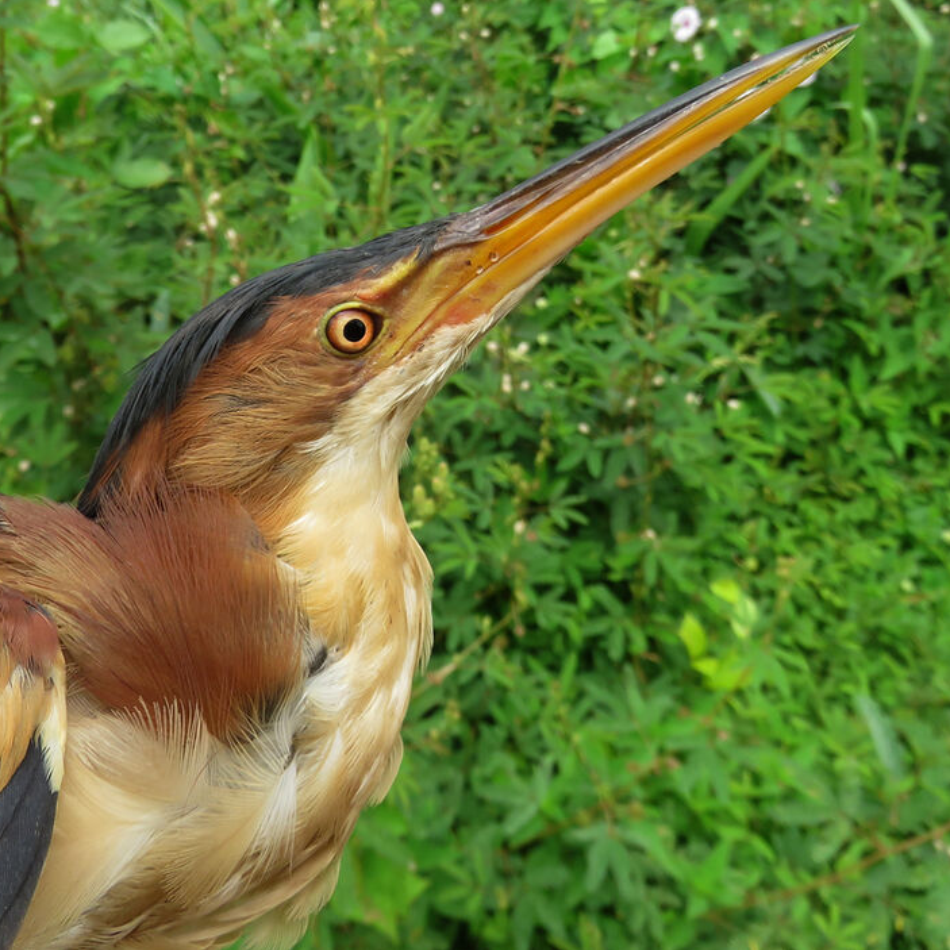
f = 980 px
| depth of the green leaf located at (881, 734) | 458 millimeters |
